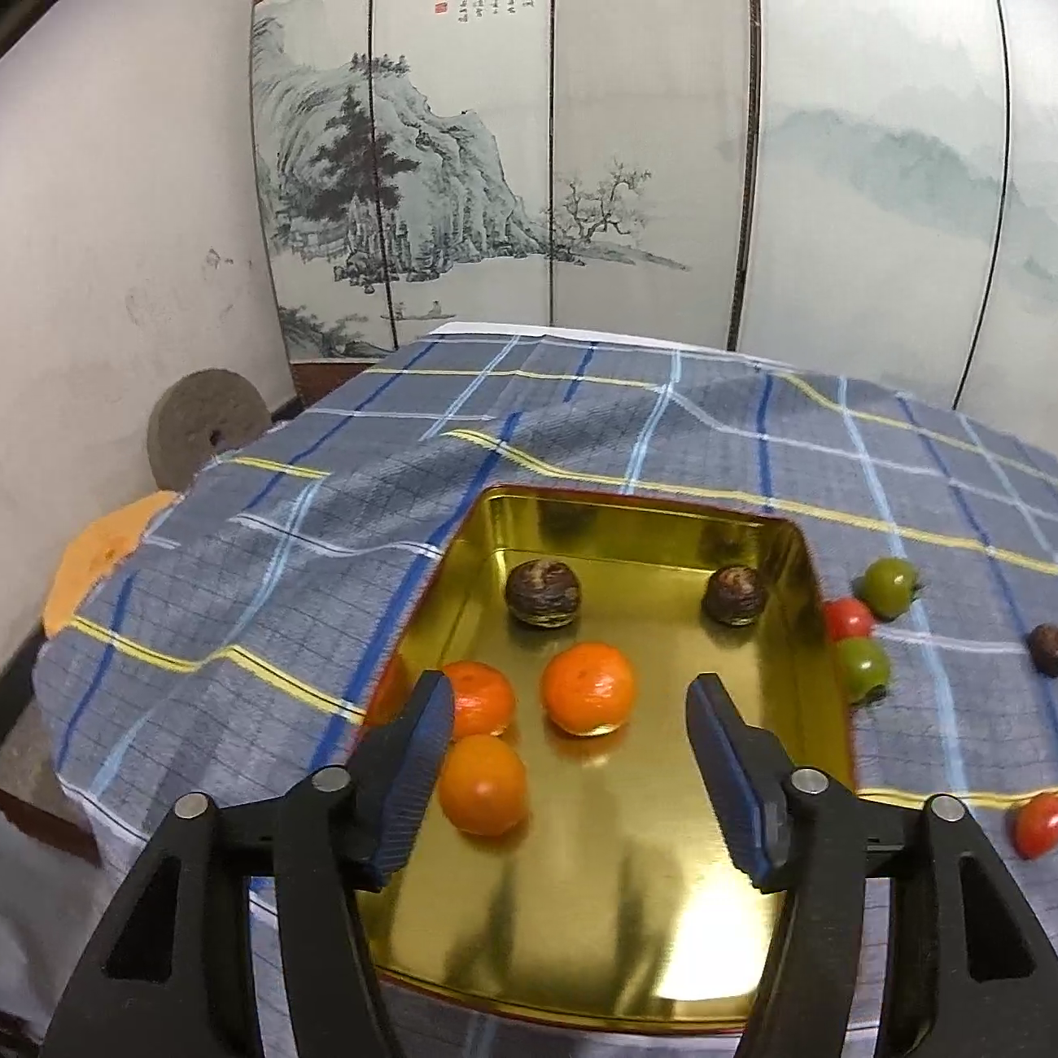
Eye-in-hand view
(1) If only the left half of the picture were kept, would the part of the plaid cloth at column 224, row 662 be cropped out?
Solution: no
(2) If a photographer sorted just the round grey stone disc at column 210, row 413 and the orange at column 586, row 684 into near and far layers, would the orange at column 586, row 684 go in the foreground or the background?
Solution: the foreground
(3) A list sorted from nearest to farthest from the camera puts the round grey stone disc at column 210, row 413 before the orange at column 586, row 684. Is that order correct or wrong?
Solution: wrong
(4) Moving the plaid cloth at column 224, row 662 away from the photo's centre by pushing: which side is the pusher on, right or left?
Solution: right
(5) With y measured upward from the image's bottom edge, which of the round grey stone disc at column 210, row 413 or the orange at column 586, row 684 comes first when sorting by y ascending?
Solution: the orange
